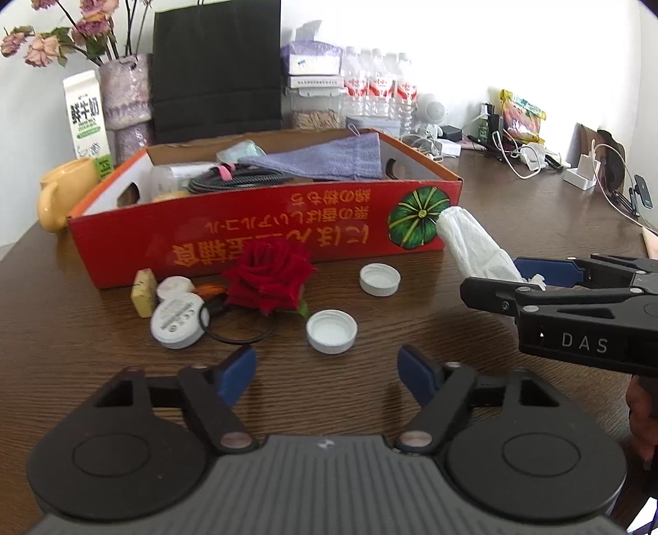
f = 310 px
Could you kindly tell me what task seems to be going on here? Tidying up a cluttered table
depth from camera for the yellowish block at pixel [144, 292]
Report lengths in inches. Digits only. 7.4
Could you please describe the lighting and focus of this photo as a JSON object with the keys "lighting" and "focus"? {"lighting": "bright and even", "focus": "mostly sharp"}
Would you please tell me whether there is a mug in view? Yes, there is a yellowish mug on the left side of the table.
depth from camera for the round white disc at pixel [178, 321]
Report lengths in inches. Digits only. 7.0
